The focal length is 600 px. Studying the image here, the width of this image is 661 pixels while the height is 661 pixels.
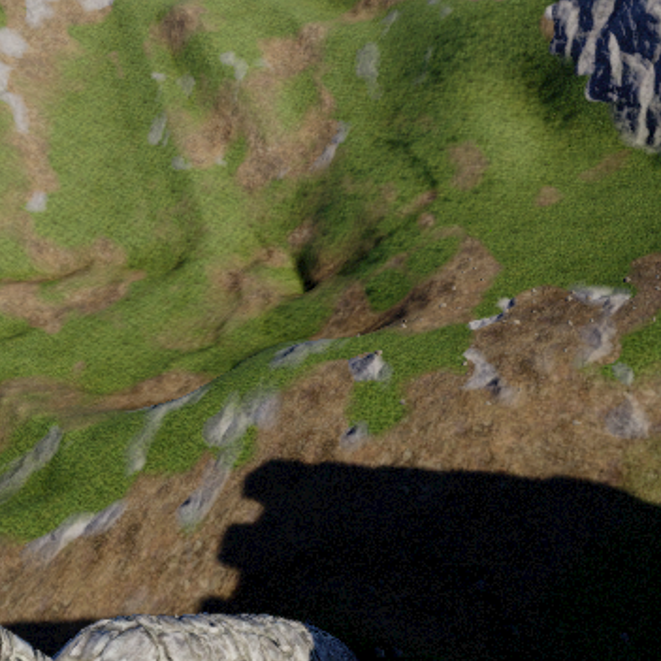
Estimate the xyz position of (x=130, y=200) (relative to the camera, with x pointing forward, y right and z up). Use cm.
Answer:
(4722, -1632, 1071)

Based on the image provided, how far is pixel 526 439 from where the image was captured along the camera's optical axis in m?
22.0

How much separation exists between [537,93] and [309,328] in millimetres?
22842

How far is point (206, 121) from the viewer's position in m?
49.5

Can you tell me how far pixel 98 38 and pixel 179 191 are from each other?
2142 centimetres

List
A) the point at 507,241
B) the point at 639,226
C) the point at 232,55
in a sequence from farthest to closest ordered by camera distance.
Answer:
the point at 232,55, the point at 507,241, the point at 639,226

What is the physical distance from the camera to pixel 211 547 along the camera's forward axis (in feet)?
75.4

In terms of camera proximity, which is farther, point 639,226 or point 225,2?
point 225,2

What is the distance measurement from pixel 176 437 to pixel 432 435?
11.3 m

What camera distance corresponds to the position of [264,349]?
34306 mm

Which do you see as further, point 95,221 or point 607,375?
point 95,221

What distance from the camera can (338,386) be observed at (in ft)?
86.7

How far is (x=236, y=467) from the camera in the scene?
2503 cm

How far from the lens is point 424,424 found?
2375 cm

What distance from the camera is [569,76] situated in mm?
38916

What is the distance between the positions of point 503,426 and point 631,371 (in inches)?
196

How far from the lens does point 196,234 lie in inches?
1763

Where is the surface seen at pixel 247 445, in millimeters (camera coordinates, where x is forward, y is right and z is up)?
(25647, -3493, -4552)

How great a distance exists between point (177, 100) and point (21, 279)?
20.1 meters

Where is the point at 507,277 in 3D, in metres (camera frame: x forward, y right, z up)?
(31.03, 8.90, 2.87)

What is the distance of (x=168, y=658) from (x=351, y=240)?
32.3 metres

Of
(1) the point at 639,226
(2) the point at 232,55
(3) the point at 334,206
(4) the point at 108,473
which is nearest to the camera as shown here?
(4) the point at 108,473

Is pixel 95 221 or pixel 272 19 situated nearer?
pixel 95 221
